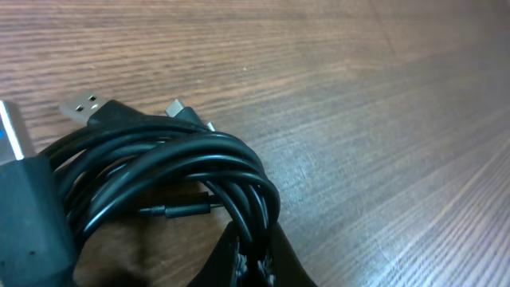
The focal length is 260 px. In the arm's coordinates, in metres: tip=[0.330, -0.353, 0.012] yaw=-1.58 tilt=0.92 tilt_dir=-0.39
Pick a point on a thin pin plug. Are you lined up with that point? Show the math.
Thin pin plug: pixel (179, 209)
Spot straight below the gripper: (252, 235)
Offset right in the picture ≈ -0.024 m
Offset up in the picture ≈ 0.009 m
Picture right, in the arm's axes = (cos(yaw), sin(yaw)) = (cos(-1.58), sin(-1.58)) = (-0.009, -1.000)
Picture up, in the arm's axes = (-sin(yaw), cos(yaw)) = (1.000, -0.009)
Move = offset right × picture right + offset up × picture up = -0.024 × (-0.009, -1.000) + 0.009 × (1.000, -0.009) = (0.009, 0.024) m
Target = tip + move = (0.330, -0.353) + (0.009, 0.024) = (0.339, -0.329) m
Length of the move = √(0.009² + 0.024²) = 0.026 m
Lined up (within 0.02 m)? 0.026 ≥ 0.02, so no
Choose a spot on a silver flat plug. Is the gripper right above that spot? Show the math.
Silver flat plug: pixel (84, 105)
Spot straight below the gripper: (252, 235)
Offset right in the picture ≈ -0.065 m
Offset up in the picture ≈ 0.045 m
Picture right, in the arm's axes = (cos(yaw), sin(yaw)) = (cos(-1.58), sin(-1.58)) = (-0.009, -1.000)
Picture up, in the arm's axes = (-sin(yaw), cos(yaw)) = (1.000, -0.009)
Move = offset right × picture right + offset up × picture up = -0.065 × (-0.009, -1.000) + 0.045 × (1.000, -0.009) = (0.046, 0.065) m
Target = tip + move = (0.330, -0.353) + (0.046, 0.065) = (0.376, -0.288) m
Length of the move = √(0.046² + 0.065²) = 0.080 m
Lined up (within 0.02 m)? 0.080 ≥ 0.02, so no
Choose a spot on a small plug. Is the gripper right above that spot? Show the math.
Small plug: pixel (179, 109)
Spot straight below the gripper: (252, 235)
Offset right in the picture ≈ -0.030 m
Offset up in the picture ≈ 0.050 m
Picture right, in the arm's axes = (cos(yaw), sin(yaw)) = (cos(-1.58), sin(-1.58)) = (-0.009, -1.000)
Picture up, in the arm's axes = (-sin(yaw), cos(yaw)) = (1.000, -0.009)
Move = offset right × picture right + offset up × picture up = -0.030 × (-0.009, -1.000) + 0.050 × (1.000, -0.009) = (0.050, 0.030) m
Target = tip + move = (0.330, -0.353) + (0.050, 0.030) = (0.380, -0.323) m
Length of the move = √(0.050² + 0.030²) = 0.058 m
Lined up (within 0.02 m)? 0.058 ≥ 0.02, so no
